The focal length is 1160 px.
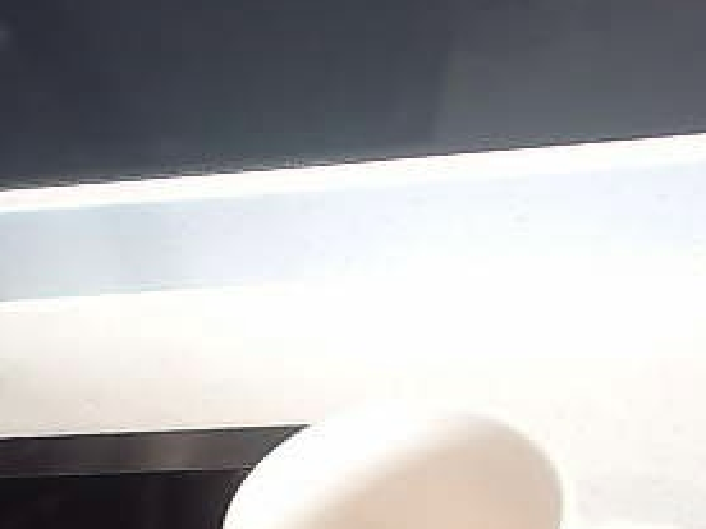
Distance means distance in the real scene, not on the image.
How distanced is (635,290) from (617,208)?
3.6 centimetres

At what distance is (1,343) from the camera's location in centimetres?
55.0

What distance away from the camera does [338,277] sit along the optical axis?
533mm

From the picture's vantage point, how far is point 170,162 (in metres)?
0.539

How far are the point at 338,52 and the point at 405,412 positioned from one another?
23.0 cm

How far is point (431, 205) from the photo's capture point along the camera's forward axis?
50.8cm

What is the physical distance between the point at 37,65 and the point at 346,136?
0.138 m

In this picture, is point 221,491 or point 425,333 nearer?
point 221,491

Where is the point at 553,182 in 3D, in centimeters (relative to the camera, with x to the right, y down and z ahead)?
(8.6, -3.5, 49.4)

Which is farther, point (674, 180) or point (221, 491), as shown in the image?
point (674, 180)

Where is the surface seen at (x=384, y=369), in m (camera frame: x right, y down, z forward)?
(0.013, 0.043, 0.477)

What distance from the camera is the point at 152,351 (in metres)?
0.521

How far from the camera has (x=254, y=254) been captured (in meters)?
0.535

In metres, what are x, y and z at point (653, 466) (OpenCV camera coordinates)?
(0.106, 0.071, 0.401)

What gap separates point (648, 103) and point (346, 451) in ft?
0.822

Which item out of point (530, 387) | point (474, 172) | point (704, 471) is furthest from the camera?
point (474, 172)

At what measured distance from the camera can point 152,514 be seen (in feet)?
1.400

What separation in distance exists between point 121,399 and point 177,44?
15.3cm

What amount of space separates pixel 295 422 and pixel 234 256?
0.355ft

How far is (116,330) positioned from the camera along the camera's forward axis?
21.24 inches

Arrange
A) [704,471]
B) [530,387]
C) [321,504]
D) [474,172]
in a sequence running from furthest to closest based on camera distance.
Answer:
1. [474,172]
2. [530,387]
3. [704,471]
4. [321,504]

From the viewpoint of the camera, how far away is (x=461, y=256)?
0.519 meters

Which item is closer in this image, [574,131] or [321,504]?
[321,504]
